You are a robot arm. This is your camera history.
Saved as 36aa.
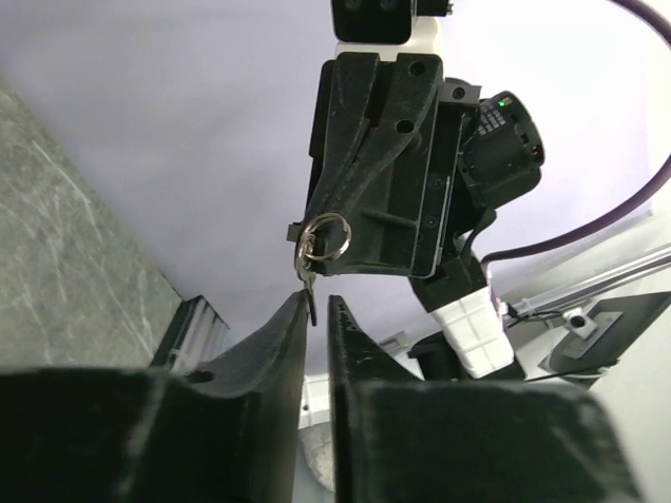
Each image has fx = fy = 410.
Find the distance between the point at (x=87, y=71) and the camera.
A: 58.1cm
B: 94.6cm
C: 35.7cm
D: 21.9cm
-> A
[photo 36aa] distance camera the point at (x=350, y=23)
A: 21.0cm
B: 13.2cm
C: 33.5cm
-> A
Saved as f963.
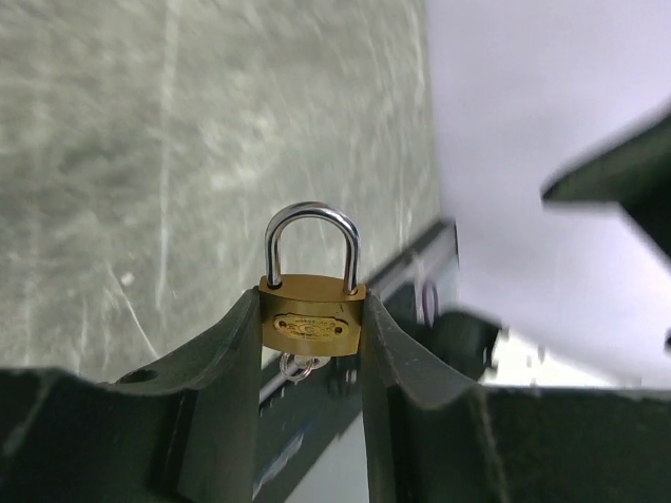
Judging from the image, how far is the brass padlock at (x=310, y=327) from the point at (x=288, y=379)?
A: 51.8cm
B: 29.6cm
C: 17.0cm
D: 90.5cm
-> B
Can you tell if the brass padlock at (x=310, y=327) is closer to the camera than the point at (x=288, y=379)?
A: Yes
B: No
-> A
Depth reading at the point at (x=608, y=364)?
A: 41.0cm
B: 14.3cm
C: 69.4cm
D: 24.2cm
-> C
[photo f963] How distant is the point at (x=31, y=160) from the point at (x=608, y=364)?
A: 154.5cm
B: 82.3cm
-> B
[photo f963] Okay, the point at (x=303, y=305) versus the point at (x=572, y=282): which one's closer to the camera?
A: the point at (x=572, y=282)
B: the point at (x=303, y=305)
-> B
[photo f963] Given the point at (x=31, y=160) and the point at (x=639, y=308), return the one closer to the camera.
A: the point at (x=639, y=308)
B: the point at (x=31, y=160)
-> B
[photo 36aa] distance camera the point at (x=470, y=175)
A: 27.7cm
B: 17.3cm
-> A
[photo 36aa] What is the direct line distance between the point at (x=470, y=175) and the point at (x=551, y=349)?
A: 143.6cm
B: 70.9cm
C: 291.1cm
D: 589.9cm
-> B
